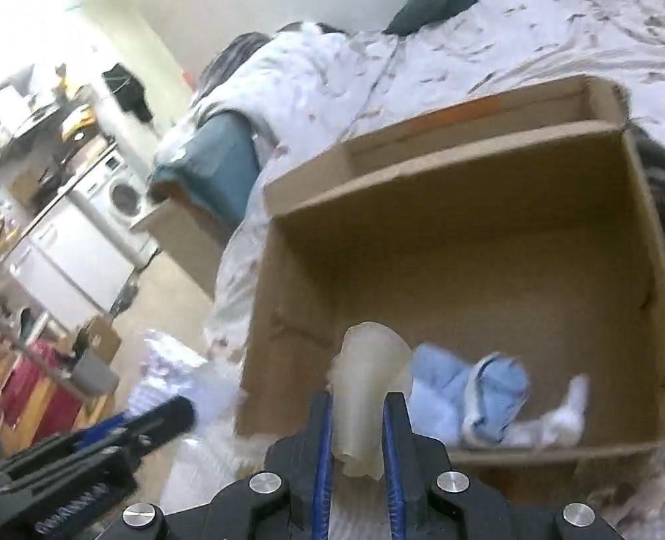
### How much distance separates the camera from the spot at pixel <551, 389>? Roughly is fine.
About 0.24 metres

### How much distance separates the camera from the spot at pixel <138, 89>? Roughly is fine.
About 2.90 metres

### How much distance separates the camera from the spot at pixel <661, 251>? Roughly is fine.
About 0.15 metres

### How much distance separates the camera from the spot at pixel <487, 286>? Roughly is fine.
About 0.31 metres

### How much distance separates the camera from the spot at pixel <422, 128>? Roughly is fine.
About 0.42 metres

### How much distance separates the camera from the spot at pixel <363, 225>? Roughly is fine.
About 0.33 metres

